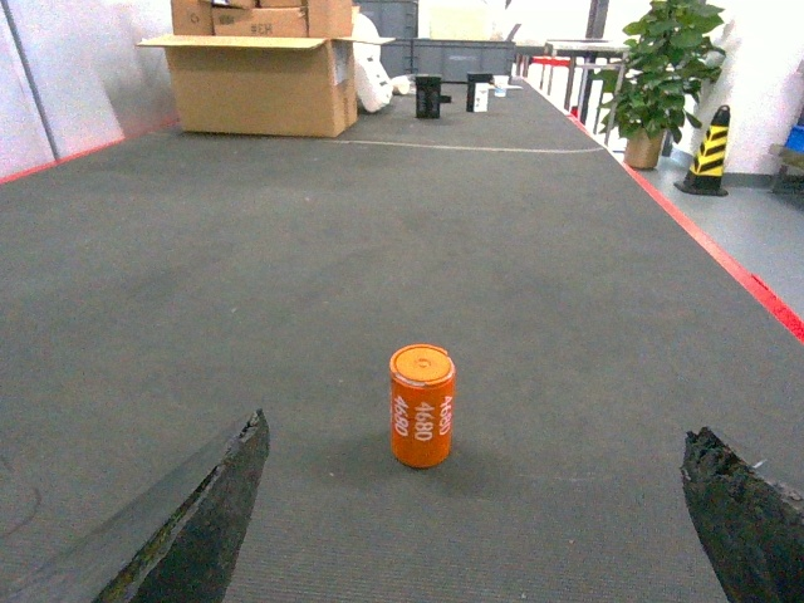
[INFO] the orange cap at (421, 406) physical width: 4.3 centimeters
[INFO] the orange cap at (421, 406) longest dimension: 9.1 centimeters
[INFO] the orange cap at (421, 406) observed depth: 33.7 centimeters
